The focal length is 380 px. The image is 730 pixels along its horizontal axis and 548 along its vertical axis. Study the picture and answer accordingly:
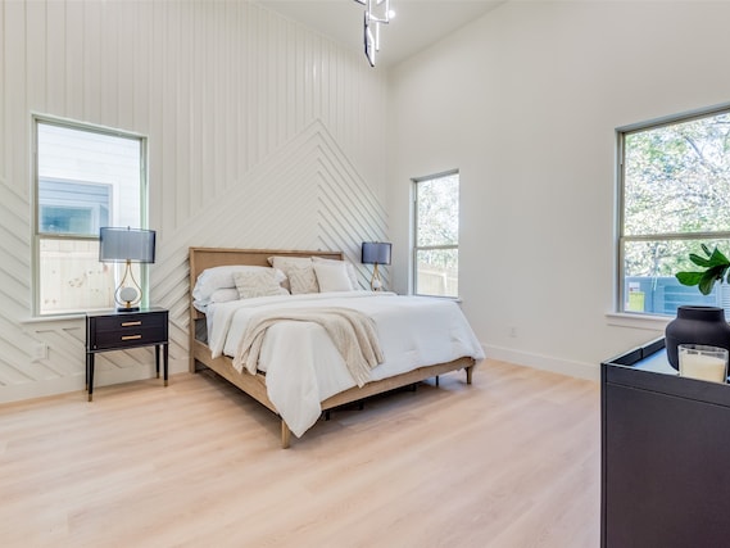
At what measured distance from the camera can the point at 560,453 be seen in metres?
2.15

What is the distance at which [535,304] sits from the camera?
395 cm

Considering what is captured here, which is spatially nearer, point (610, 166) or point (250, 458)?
point (250, 458)

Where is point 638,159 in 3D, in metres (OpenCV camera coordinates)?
(2.43, -1.01, 3.33)

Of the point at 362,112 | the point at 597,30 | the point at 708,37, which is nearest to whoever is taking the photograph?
the point at 708,37

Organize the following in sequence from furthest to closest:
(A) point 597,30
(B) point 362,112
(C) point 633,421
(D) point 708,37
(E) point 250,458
(B) point 362,112, (A) point 597,30, (D) point 708,37, (E) point 250,458, (C) point 633,421

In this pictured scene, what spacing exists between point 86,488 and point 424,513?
63.8 inches

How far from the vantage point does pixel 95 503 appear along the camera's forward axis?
173 centimetres

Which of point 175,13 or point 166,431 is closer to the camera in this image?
point 166,431

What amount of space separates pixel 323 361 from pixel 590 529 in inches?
60.0

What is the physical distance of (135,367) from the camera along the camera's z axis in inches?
138

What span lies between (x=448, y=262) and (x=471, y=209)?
76 cm

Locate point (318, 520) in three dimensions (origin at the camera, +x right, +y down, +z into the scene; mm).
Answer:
(-195, 1048, 1610)

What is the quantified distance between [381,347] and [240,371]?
1.00 m

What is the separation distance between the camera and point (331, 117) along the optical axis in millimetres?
4965

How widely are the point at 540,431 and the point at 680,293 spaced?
71.8 inches

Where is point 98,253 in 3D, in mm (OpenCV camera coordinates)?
(-2394, -185, 3419)

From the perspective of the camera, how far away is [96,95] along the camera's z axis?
3315 millimetres

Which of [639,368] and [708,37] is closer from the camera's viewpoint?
[639,368]

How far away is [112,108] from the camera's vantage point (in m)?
3.40

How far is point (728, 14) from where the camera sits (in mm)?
2773

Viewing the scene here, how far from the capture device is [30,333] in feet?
9.96

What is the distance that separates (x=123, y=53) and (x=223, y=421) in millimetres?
3349
